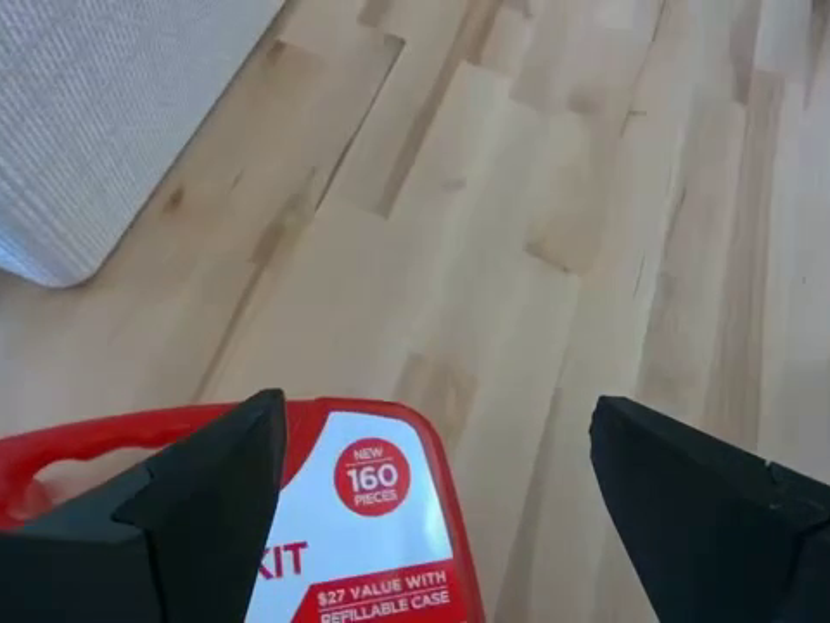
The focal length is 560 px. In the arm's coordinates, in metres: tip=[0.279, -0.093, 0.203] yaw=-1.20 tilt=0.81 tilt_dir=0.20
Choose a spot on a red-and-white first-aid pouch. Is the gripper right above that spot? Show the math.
Red-and-white first-aid pouch: pixel (351, 494)
Where the gripper would land: (357, 502)
Gap right in the picture ≈ -0.002 m
Gap up in the picture ≈ 0.004 m
Picture right, in the arm's axes = (cos(yaw), sin(yaw)) = (cos(-1.20), sin(-1.20)) = (0.362, -0.932)
Picture up, in the arm's axes = (-sin(yaw), cos(yaw)) = (0.932, 0.362)
Move = gap right · picture right + gap up · picture up = -0.002 · (0.362, -0.932) + 0.004 · (0.932, 0.362) = (0.003, 0.003) m
New position = tip + move = (0.279, -0.093) + (0.003, 0.003) = (0.282, -0.090) m
Length of the move = √(0.003² + 0.003²) = 0.004 m
Lined up (within 0.02 m)? 0.004 < 0.02, so yes
